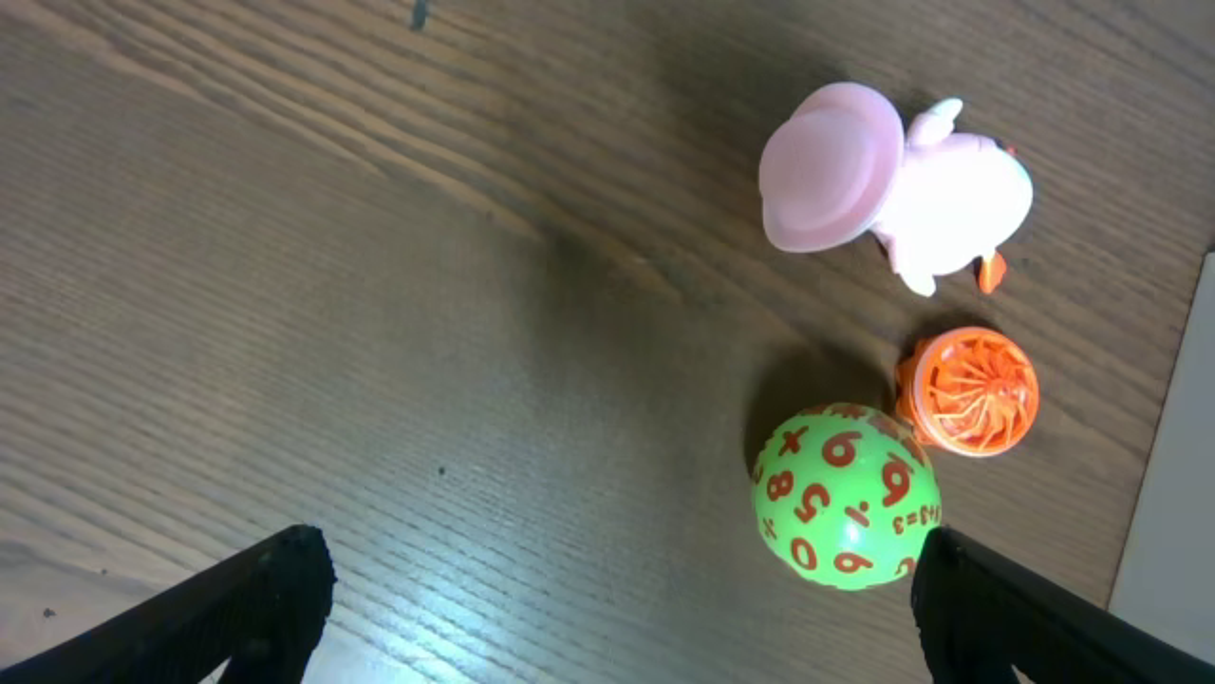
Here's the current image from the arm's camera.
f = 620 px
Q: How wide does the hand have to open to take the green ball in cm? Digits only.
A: 6.2
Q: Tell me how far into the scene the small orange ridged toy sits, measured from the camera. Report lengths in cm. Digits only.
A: 24.4
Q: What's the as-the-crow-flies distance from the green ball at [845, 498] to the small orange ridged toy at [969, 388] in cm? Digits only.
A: 8.7
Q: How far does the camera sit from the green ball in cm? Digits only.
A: 19.9
